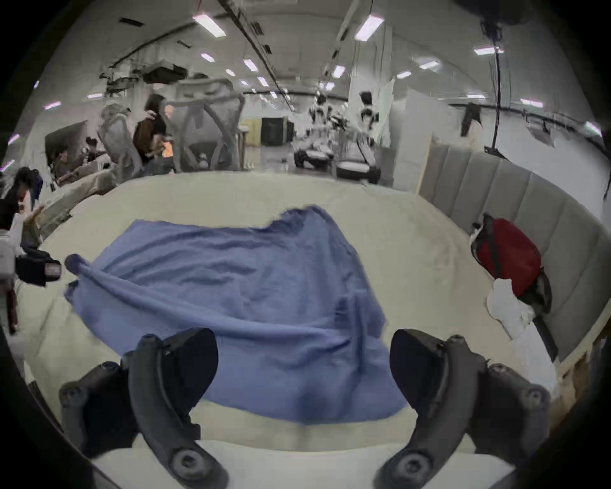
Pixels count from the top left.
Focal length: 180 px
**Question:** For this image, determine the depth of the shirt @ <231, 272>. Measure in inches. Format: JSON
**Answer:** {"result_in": 11.3}

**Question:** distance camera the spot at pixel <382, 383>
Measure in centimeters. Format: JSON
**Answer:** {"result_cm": 15.7}

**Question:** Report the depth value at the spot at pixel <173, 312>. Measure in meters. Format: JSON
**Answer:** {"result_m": 0.200}

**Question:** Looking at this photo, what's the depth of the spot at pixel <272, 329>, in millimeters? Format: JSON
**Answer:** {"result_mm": 200}

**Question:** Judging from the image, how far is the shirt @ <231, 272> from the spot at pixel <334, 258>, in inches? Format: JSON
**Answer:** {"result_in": 7.4}

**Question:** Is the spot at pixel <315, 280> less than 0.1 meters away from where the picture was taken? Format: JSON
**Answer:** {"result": false}

